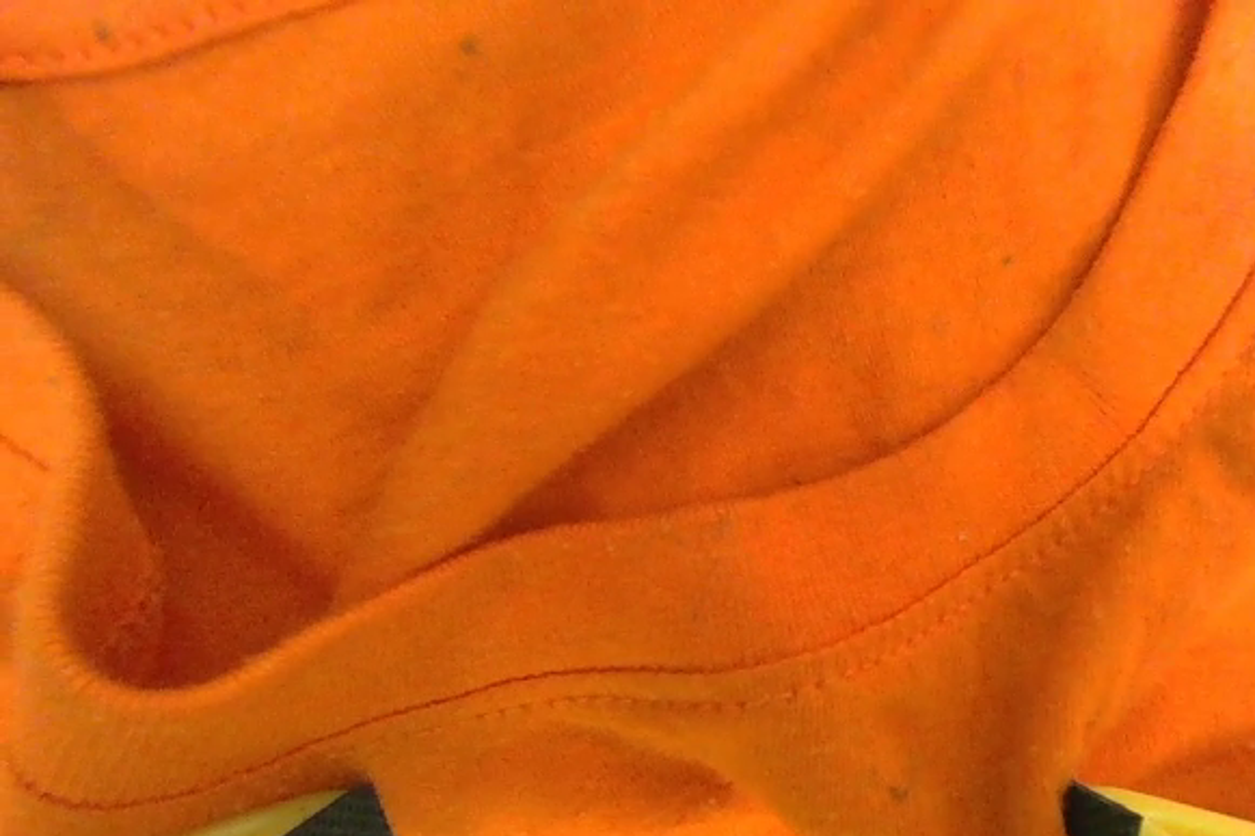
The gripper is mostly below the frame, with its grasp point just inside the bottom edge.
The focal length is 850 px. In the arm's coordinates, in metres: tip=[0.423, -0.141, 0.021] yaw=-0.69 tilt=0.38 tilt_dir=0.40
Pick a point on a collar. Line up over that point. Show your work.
Collar: at (713, 584)
Where the gripper would land: (693, 800)
Error right in the picture ≈ 0.003 m
Error up in the picture ≈ 0.027 m
Picture right, in the arm's axes = (cos(yaw), sin(yaw)) = (cos(-0.69), sin(-0.69)) = (0.771, -0.637)
Picture up, in the arm's axes = (-sin(yaw), cos(yaw)) = (0.637, 0.771)
Move = error right × picture right + error up × picture up = 0.003 × (0.771, -0.637) + 0.027 × (0.637, 0.771) = (0.020, 0.019) m
Goal = tip + move = (0.423, -0.141) + (0.020, 0.019) = (0.443, -0.122) m
Length of the move = √(0.020² + 0.019²) = 0.028 m
Lined up before the move (within 0.02 m)? 0.028 ≥ 0.02, so no
